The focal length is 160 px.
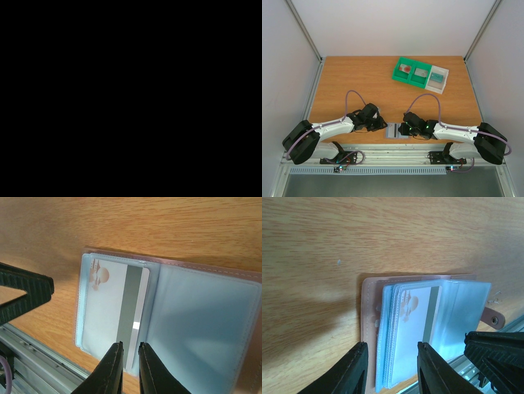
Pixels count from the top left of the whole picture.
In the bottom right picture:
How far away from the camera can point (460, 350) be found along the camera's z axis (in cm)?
19.5

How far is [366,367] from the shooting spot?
93 millimetres

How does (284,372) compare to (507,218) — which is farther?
(507,218)

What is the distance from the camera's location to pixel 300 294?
0.298 feet

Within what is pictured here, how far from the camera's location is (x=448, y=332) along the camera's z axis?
0.173 meters

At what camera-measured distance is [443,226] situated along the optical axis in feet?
0.479

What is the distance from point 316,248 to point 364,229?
3.2 centimetres

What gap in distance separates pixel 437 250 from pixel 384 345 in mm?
98

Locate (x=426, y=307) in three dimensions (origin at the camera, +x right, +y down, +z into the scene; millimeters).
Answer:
(31, 12, 143)

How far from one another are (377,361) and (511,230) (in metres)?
0.259

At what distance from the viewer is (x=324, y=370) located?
0.113 meters

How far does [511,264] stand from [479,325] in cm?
12.1

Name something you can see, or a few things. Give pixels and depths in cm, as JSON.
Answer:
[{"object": "pinkish cover", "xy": [369, 320], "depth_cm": 12.5}]

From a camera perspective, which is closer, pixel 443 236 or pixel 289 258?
pixel 289 258

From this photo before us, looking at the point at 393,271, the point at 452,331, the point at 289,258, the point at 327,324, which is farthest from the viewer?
the point at 452,331

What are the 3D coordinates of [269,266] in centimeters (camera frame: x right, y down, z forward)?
(-6.1, -1.4, 7.9)

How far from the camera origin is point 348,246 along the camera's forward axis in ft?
0.328

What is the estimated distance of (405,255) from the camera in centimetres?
12.9
